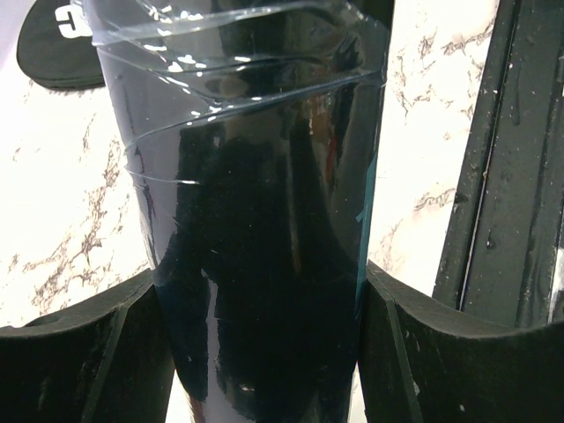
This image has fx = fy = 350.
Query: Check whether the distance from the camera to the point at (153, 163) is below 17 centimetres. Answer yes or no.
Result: Yes
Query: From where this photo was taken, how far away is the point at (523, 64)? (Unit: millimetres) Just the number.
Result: 338
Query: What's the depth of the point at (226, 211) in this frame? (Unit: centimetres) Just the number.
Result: 7.9
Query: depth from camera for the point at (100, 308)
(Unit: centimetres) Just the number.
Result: 8.5
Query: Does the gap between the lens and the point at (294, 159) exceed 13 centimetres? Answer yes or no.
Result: No
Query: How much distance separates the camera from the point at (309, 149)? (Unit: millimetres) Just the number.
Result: 76
